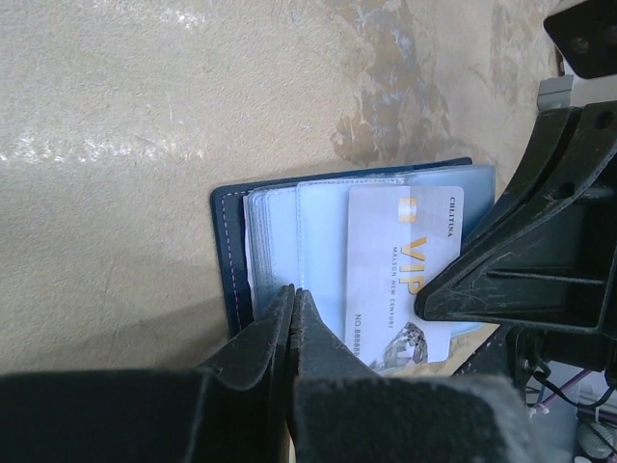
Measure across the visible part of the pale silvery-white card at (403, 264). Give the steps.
Actual size ≈ 8.6 cm
Edges: (400, 367), (406, 186)
Apparent size = √((406 - 400)² + (367 - 186)²) = 181 px
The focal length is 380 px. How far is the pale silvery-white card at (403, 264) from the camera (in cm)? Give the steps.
Depth = focal length · actual size / apparent size = 380 · 8.6 / 181 = 18.1 cm
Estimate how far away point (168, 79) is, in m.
0.123
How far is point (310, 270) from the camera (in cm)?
15.6
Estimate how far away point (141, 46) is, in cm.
11.6
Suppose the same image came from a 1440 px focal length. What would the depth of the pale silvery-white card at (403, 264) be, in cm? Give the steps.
Depth = focal length · actual size / apparent size = 1440 · 8.6 / 181 = 68.4 cm
